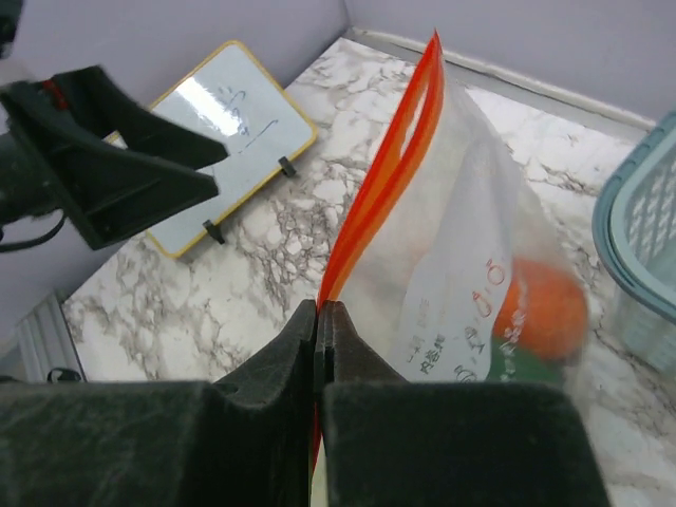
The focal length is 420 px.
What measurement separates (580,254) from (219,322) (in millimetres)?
445

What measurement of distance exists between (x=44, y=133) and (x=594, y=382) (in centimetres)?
45.3

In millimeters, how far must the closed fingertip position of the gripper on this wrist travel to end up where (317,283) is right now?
386

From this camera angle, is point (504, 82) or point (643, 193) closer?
point (643, 193)

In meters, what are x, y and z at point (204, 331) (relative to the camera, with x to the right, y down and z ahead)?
(-0.186, 0.104, 0.569)

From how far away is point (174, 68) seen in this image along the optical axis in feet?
2.169

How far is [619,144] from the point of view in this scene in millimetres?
462

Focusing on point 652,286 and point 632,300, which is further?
point 632,300

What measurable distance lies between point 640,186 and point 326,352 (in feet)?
0.863

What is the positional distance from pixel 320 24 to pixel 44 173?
0.673 m

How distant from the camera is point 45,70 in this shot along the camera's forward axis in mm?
566

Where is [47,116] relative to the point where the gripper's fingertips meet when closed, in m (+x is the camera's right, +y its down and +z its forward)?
(-0.155, -0.095, 0.077)

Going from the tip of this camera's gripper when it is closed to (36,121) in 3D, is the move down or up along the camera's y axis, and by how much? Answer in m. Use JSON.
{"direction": "up", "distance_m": 0.092}

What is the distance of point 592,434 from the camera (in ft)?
1.147

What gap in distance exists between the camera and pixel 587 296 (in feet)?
1.309

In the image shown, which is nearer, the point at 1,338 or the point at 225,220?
the point at 225,220

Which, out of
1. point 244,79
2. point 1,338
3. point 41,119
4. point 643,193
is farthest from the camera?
point 1,338

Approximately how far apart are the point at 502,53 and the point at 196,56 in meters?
0.470

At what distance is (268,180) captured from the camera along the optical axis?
2.057 ft

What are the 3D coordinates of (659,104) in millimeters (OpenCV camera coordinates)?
(348, -165, 447)

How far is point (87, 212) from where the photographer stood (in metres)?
0.250

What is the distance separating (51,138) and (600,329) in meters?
0.454

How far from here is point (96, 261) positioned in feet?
2.497

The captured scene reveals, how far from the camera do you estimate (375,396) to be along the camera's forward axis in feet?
0.109

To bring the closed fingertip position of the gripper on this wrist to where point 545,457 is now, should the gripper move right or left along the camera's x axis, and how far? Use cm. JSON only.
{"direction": "right", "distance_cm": 2.2}

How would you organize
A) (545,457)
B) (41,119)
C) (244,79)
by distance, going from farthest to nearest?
(244,79), (41,119), (545,457)

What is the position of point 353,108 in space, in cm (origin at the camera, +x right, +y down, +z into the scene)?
(2.1, -23.6, 66.6)
